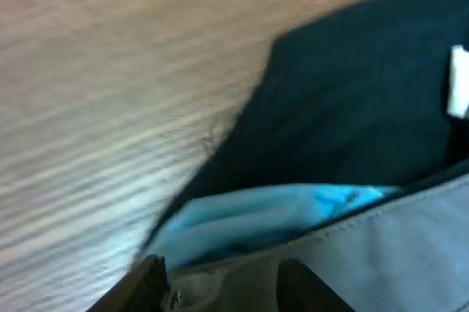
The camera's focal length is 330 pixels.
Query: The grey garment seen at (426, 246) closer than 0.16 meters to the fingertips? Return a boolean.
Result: true
